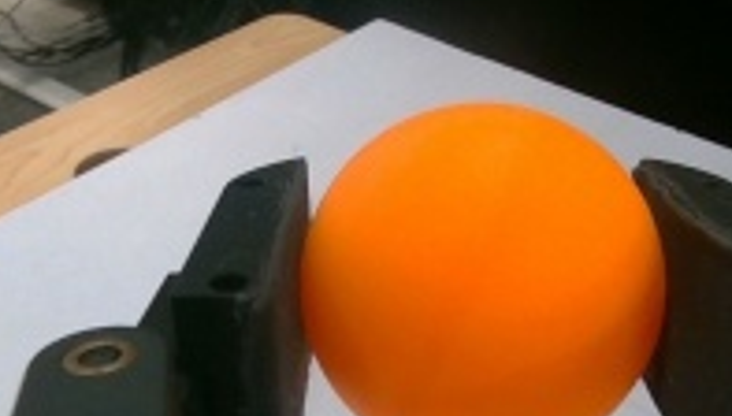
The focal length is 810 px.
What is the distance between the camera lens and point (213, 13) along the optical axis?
1.807m

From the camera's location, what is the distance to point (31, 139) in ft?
1.768

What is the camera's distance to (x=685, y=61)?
3.956 ft

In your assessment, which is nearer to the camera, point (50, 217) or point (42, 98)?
point (50, 217)

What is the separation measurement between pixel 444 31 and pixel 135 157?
1.130 meters

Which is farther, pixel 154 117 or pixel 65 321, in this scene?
pixel 154 117

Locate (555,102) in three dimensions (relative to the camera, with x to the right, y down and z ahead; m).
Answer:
(0.133, -0.073, 0.565)

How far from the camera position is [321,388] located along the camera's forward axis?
342mm

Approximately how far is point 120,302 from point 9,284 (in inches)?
2.16

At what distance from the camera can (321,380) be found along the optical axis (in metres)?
0.345

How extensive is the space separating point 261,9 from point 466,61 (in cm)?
112.2

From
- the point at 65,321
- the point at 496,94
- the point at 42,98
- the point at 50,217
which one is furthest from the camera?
the point at 42,98

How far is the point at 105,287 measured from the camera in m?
0.389

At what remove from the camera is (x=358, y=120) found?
20.79 inches

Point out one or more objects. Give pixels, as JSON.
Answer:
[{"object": "ball", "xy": [481, 284]}]

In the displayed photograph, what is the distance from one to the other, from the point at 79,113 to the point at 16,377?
0.267 m

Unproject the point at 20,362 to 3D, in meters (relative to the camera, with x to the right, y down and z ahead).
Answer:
(-0.147, 0.066, 0.348)

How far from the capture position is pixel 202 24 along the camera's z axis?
72.58 inches
